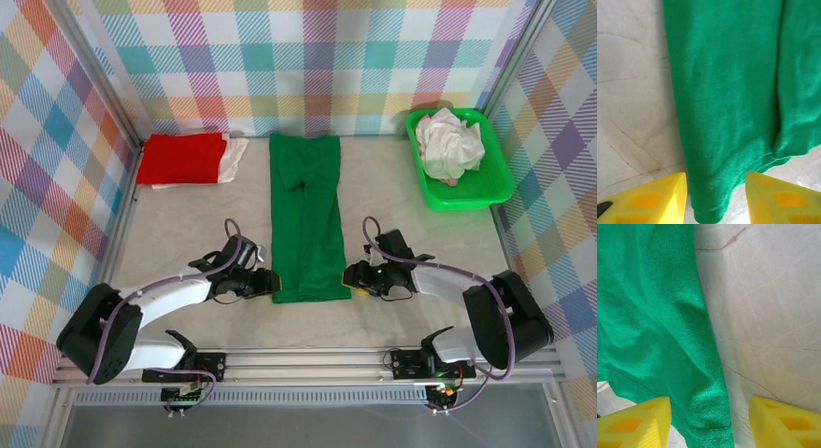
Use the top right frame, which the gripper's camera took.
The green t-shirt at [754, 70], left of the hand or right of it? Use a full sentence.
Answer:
With respect to the fingers, the green t-shirt at [754, 70] is located on the right.
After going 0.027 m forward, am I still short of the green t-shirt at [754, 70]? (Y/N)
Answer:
Y
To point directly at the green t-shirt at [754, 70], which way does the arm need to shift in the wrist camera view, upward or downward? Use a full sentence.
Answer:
Aiming the end effector at the green t-shirt at [754, 70] requires, in the camera image, a move up.
